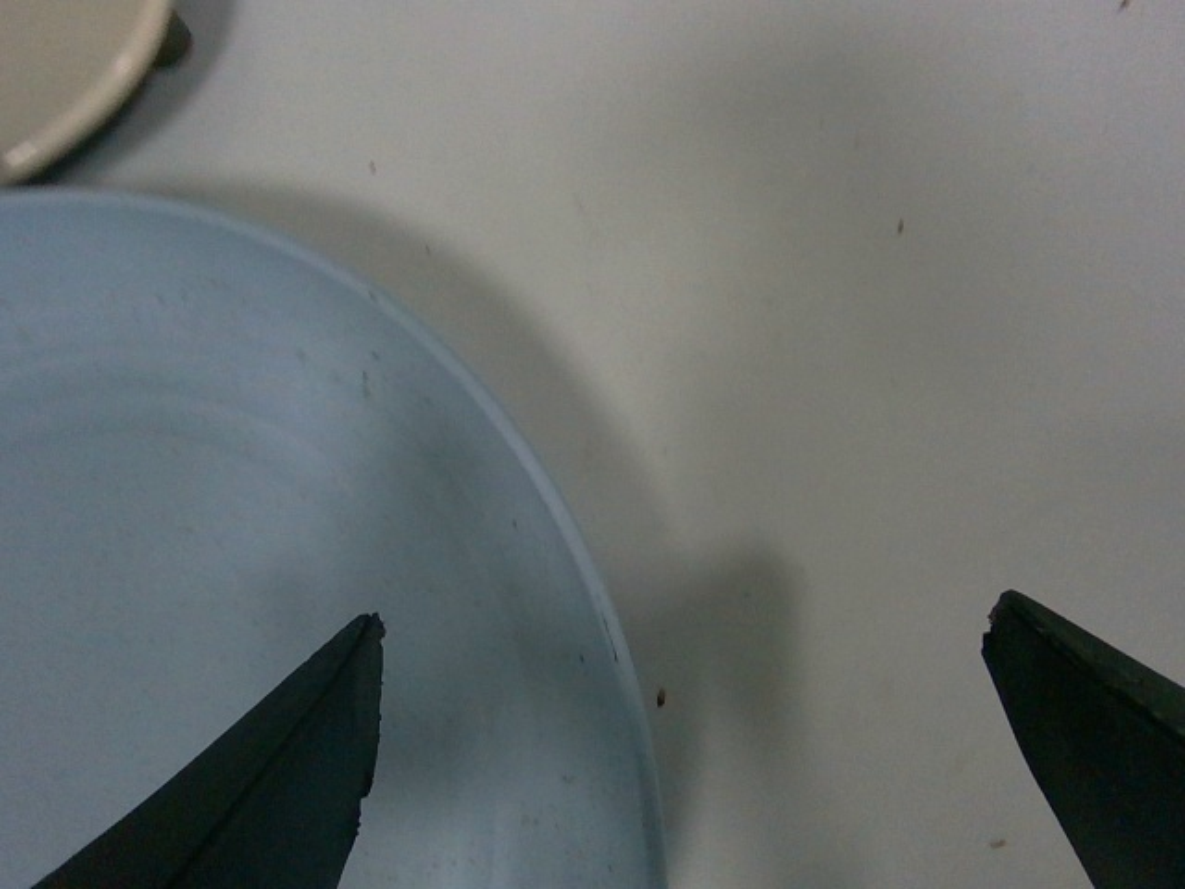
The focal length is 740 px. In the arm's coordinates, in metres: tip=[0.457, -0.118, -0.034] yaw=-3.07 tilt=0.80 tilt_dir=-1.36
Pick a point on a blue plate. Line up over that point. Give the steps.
Blue plate: pixel (243, 558)
Spot straight below the gripper: (663, 630)
Error right in the image ≈ -0.080 m
Error up in the image ≈ 0.011 m
Image right, in the arm's axes = (cos(yaw), sin(yaw)) = (cos(-3.07), sin(-3.07)) = (-0.997, -0.072)
Image up, in the arm's axes = (-sin(yaw), cos(yaw)) = (0.072, -0.997)
Move = error right · image right + error up · image up = -0.080 · (-0.997, -0.072) + 0.011 · (0.072, -0.997) = (0.081, -0.005) m
Goal = tip + move = (0.457, -0.118) + (0.081, -0.005) = (0.538, -0.123) m
Distance to move = √(0.081² + (-0.005)²) = 0.081 m
Lined up already (within 0.02 m)? 0.081 ≥ 0.02, so no
